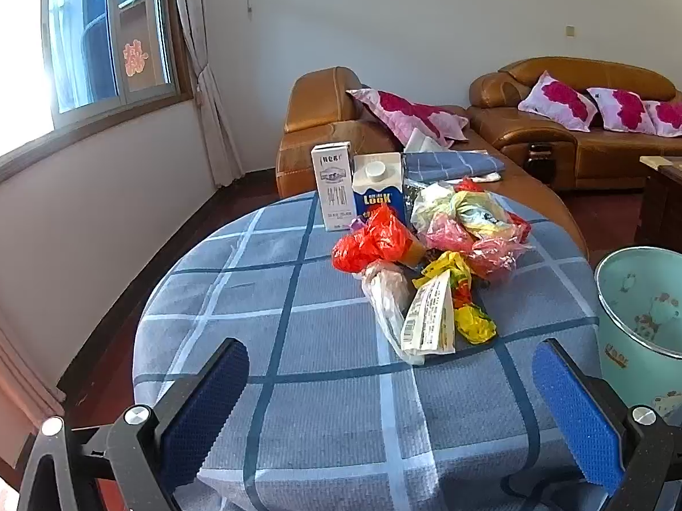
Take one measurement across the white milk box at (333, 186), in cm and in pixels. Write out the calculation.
Physical size ≈ 13.4 cm
Edge pixels: (330, 143), (338, 230)
Size in pixels = √((338 − 330)² + (230 − 143)²) = 87 px
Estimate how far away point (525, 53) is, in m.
2.373
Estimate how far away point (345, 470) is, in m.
0.203
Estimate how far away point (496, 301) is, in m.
0.354
